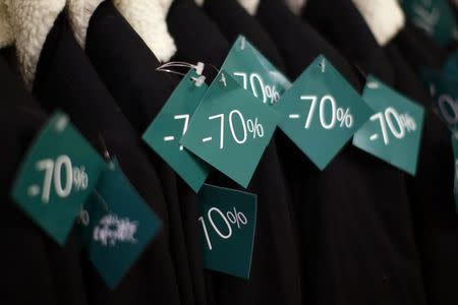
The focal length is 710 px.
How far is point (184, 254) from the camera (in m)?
0.534
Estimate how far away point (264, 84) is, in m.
0.586
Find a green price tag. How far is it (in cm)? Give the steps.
Position in the image: (57, 177)
Edge pixels: (46, 232), (67, 117)
Size in the image = √((67 - 46)² + (232 - 117)²) = 117 px
True size ≈ 7.5 cm
Distance = focal length × true size / size in the image = 710 × 7.5 / 117 = 45.5 cm
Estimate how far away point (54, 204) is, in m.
0.455
